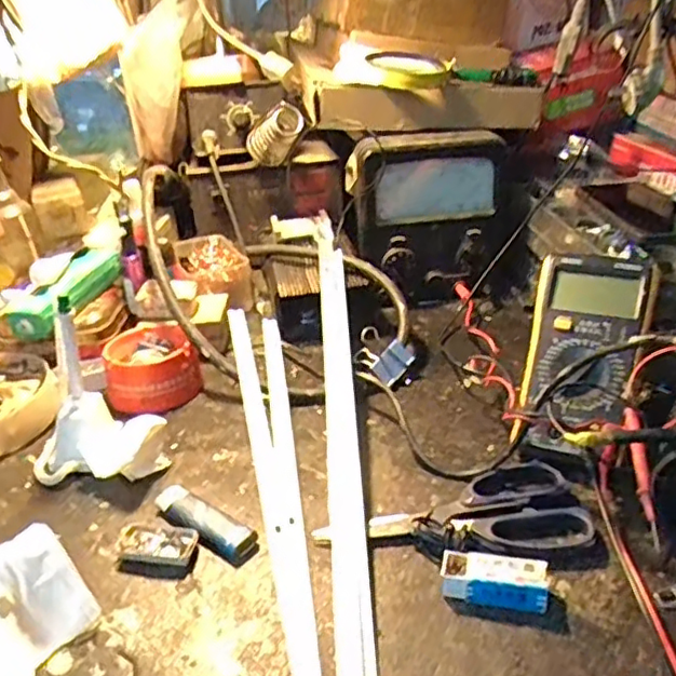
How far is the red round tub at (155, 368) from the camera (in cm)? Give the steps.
Edges: (103, 368), (200, 368)
Actual span ~ 9.0 cm
Apparent span = 200 - 103 = 97 px
Focal length ~ 670 px
Depth = focal length * actual span / apparent span = 670 * 9.0 / 97 = 62.2 cm
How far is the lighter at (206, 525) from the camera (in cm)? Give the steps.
Edges: (160, 492), (251, 553)
Actual span ~ 7.5 cm
Apparent span = sqrt((251 - 160)**2 + (553 - 492)**2) = 110 px
Depth = focal length * actual span / apparent span = 670 * 7.5 / 110 = 45.7 cm
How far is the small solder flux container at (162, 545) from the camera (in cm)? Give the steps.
Edges: (117, 542), (196, 548)
Actual span ~ 5.3 cm
Apparent span = sqrt((196 - 117)**2 + (548 - 542)**2) = 79 px
Depth = focal length * actual span / apparent span = 670 * 5.3 / 79 = 44.9 cm
